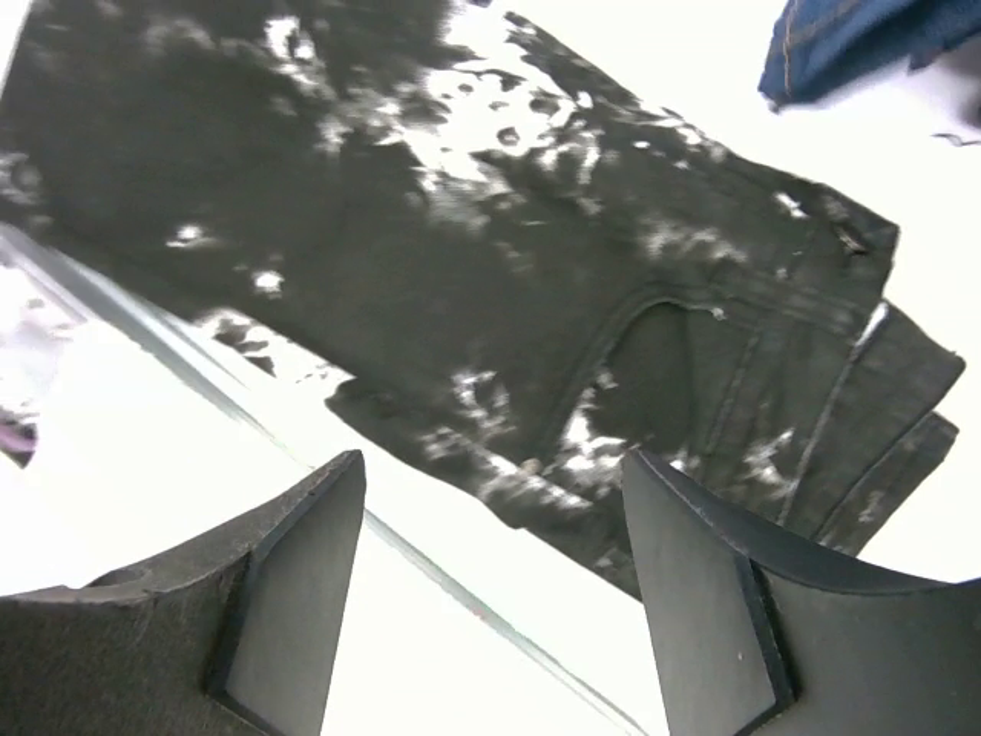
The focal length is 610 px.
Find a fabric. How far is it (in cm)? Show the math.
Pixel: (549, 279)
Endpoints: (372, 437), (584, 62)
Apparent span = √((584 − 372)² + (437 − 62)²) = 431 px
Real span ≈ 20.7 cm
Distance from the camera = focal length × real span / apparent span = 610 × 20.7 / 431 = 29.3 cm
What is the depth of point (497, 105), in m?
0.264
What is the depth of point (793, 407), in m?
0.255
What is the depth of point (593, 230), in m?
0.268
